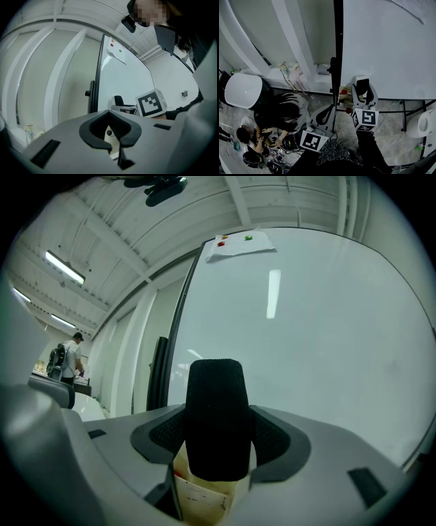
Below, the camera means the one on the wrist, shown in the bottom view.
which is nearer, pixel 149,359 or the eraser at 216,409 The eraser at 216,409
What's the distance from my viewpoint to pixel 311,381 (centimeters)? Approx. 8.6 cm
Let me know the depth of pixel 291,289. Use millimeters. Approx. 129 mm
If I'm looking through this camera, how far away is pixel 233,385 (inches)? Approx. 3.7 in
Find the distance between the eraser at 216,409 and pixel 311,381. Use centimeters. Approx. 10.4 cm
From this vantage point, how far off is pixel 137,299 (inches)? Approx. 63.3 in
